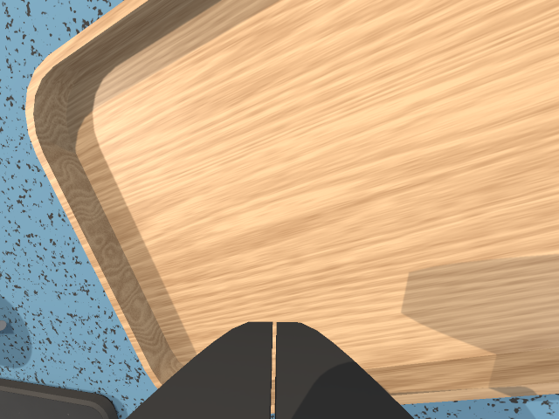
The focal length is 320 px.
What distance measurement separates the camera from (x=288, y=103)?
0.361 feet

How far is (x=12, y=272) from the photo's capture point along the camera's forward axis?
0.595 feet

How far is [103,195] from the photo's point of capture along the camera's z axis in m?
0.144

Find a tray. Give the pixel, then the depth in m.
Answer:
[320, 181], 0.114 m

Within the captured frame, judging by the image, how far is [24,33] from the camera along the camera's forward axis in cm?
13.7

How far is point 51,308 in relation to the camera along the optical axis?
0.591 ft

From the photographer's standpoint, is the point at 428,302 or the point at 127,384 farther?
the point at 127,384

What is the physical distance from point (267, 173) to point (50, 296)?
0.487ft

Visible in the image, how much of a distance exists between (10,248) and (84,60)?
0.394ft

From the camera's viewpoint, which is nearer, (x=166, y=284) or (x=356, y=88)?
(x=356, y=88)

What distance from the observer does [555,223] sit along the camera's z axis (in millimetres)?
97

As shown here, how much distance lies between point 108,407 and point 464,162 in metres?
0.216

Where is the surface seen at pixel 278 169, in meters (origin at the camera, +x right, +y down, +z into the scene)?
(0.000, -0.014, 0.117)

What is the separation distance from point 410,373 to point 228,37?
0.136 meters

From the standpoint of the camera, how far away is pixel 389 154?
105 mm

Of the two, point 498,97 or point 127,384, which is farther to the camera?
point 127,384

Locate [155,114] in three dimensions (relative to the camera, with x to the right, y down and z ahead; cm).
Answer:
(-4.9, -3.7, 12.6)

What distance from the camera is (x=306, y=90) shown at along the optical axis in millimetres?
107
